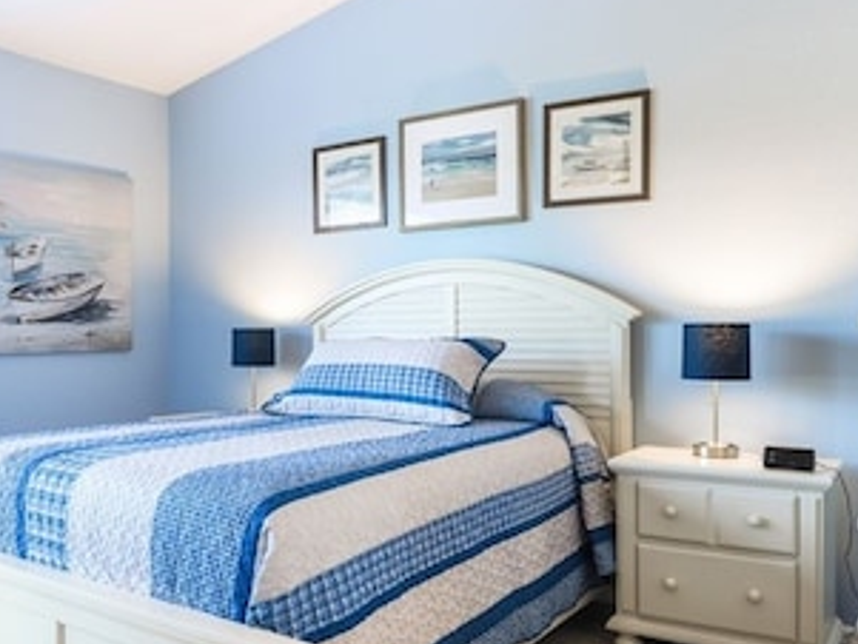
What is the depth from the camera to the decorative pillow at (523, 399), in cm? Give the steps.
Edges: (476, 393), (560, 402)
True size across the line of sight ~ 34.0 cm
Size in pixels = sqrt((560 - 476)**2 + (402 - 393)**2) = 84 px
Focal length ~ 820 px
Depth = focal length * true size / size in pixels = 820 * 34.0 / 84 = 331.9 cm
